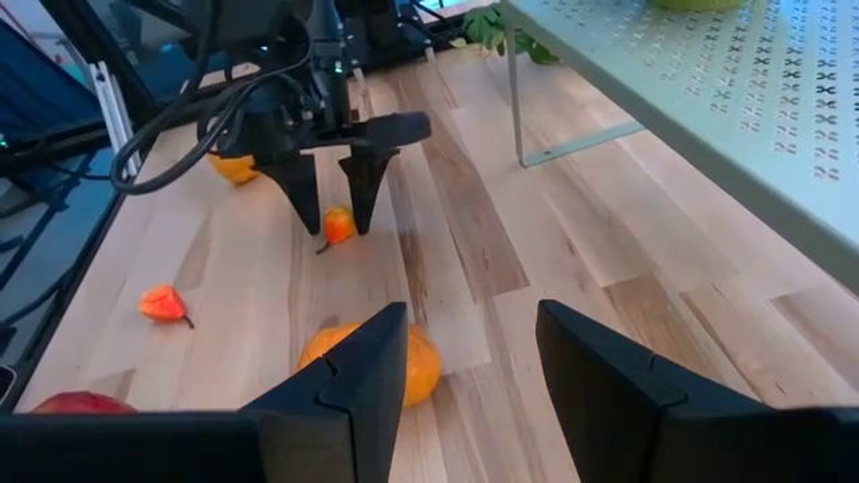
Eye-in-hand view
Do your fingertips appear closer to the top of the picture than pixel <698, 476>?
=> yes
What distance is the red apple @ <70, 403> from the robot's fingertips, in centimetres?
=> around 28.6 cm
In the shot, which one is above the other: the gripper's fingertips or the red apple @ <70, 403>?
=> the gripper's fingertips
